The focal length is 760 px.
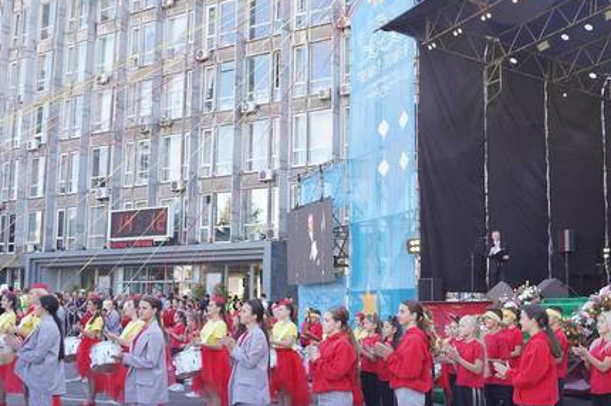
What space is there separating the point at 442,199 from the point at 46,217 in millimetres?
25221

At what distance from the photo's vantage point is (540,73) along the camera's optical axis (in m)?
21.5

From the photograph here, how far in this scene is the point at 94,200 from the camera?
1434 inches

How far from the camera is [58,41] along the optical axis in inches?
1528

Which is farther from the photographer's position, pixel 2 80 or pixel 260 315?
pixel 2 80

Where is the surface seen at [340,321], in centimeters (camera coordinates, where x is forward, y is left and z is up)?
(739, -34, -116)

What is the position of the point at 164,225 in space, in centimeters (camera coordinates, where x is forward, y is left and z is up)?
(3311, 616, -96)

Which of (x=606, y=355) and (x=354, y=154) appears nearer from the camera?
(x=606, y=355)

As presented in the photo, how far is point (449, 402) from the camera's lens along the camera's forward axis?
1254 cm

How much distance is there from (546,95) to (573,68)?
111cm

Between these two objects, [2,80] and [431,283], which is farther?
[2,80]

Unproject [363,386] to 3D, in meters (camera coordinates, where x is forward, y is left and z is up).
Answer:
(11.24, -0.86, -2.74)

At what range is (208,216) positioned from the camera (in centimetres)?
3291

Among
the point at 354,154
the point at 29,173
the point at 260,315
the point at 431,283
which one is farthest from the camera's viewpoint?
the point at 29,173

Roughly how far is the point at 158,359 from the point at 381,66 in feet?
47.1

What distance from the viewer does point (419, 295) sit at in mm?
17375

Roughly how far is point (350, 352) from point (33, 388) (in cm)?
313

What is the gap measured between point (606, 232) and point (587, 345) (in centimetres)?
1156

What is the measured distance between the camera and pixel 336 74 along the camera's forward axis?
29.8 meters

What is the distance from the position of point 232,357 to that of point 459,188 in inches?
491

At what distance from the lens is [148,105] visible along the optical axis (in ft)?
115

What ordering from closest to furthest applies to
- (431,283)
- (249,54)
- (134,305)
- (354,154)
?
(134,305) → (431,283) → (354,154) → (249,54)

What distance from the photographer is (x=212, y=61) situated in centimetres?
3333
